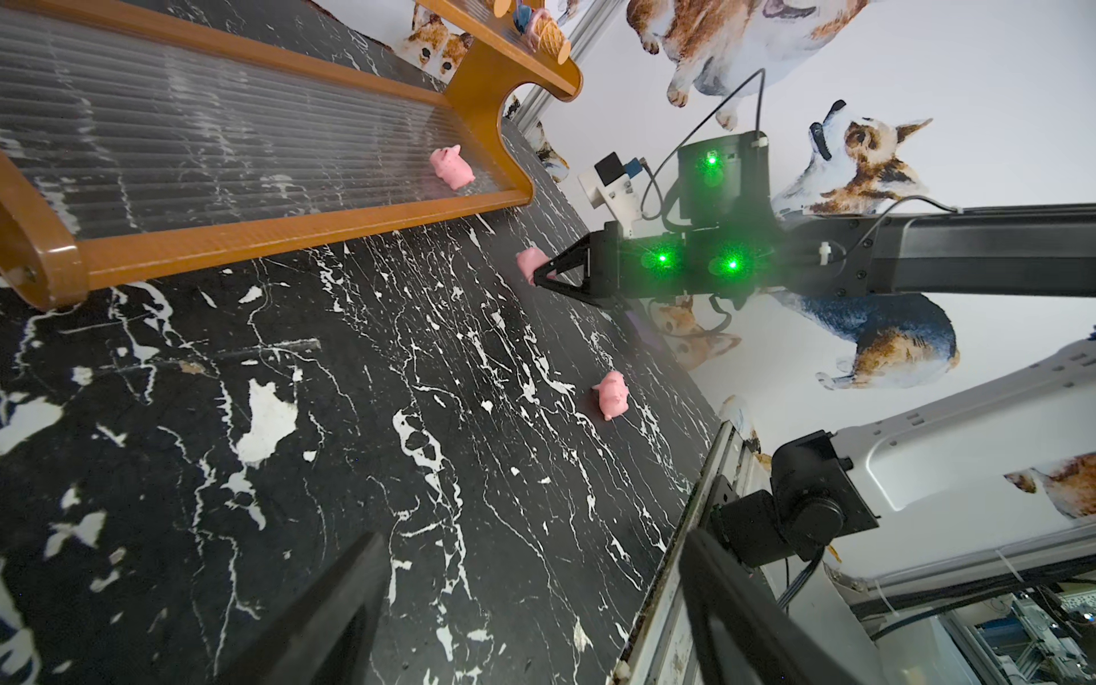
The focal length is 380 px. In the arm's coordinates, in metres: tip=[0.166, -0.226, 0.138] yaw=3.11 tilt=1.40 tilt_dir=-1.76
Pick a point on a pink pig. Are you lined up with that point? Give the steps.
Pink pig: pixel (451, 167)
Spot straight below the gripper: (325, 658)
Offset right in the image ≈ -0.043 m (as if seen from straight overhead; perspective puts the point's pixel right of the landing spot)
Offset up in the image ≈ 0.375 m
Image right, in the arm's axes = (cos(yaw), sin(yaw)) = (cos(3.11), sin(3.11)) = (-1.000, 0.032)
Image up, in the arm's axes = (-sin(yaw), cos(yaw)) = (-0.032, -1.000)
Move = offset right × image right + offset up × image up = -0.043 × (-1.000, 0.032) + 0.375 × (-0.032, -1.000) = (0.031, -0.376) m
Target = tip + move = (0.166, -0.226) + (0.031, -0.376) = (0.197, -0.602) m
Length of the move = √(0.031² + (-0.376)²) = 0.377 m
Lined up (within 0.02 m)? 0.377 ≥ 0.02, so no
